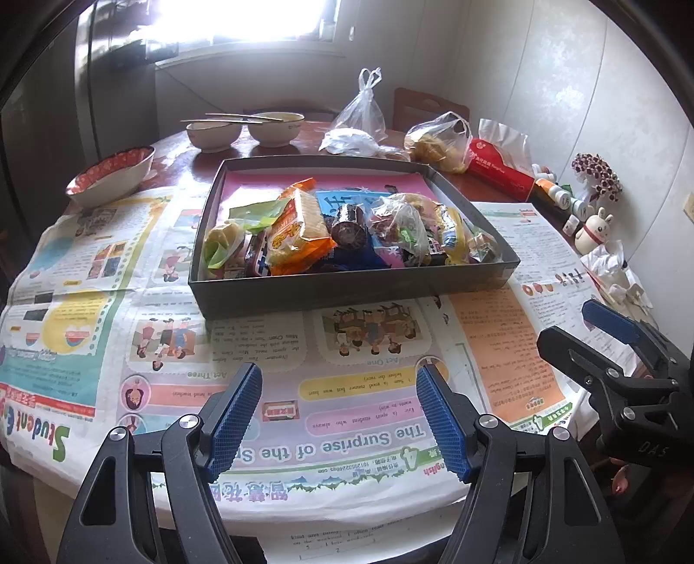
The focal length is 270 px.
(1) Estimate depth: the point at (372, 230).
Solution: About 22.0 cm.
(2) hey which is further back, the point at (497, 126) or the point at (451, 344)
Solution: The point at (497, 126).
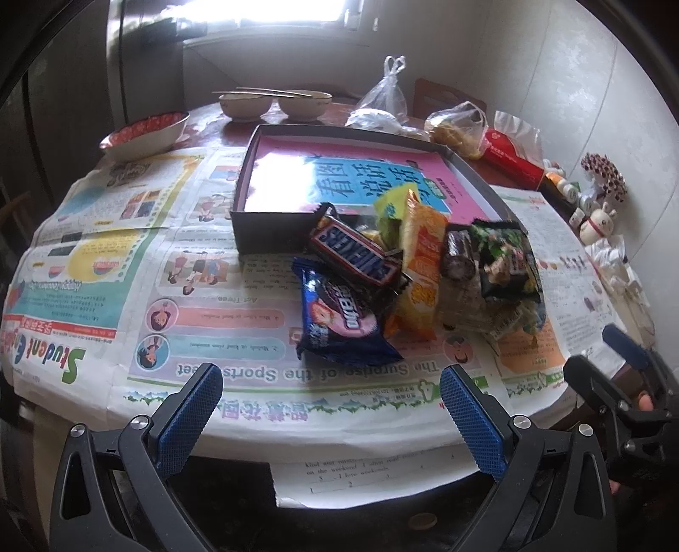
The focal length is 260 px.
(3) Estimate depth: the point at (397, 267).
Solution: About 14.9 cm.
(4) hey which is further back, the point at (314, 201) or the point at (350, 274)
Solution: The point at (314, 201).
